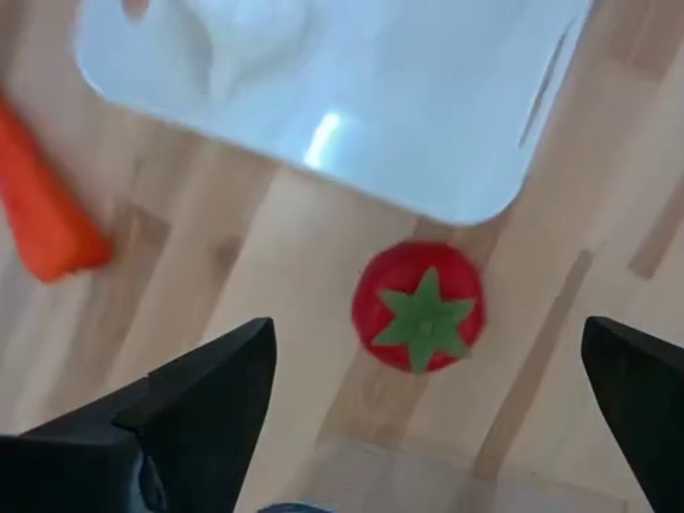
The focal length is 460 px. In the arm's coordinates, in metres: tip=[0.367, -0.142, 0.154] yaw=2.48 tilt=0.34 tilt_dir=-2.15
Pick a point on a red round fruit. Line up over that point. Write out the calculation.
Red round fruit: at (421, 305)
Where the gripper would land: (417, 301)
Offset right in the picture: about 0.002 m
Offset up in the picture: about -0.001 m
Picture right, in the arm's axes = (cos(yaw), sin(yaw)) = (cos(2.48), sin(2.48)) = (-0.789, 0.614)
Picture up, in the arm's axes = (-sin(yaw), cos(yaw)) = (-0.614, -0.789)
Move = offset right * picture right + offset up * picture up = 0.002 * (-0.789, 0.614) + (-0.001) * (-0.614, -0.789) = (-0.001, 0.002) m
Goal = tip + move = (0.367, -0.142) + (-0.001, 0.002) = (0.366, -0.140) m
Distance to move = sqrt((-0.001)^2 + 0.002^2) = 0.002 m
Lined up already (within 0.02 m)? 0.002 < 0.02, so yes
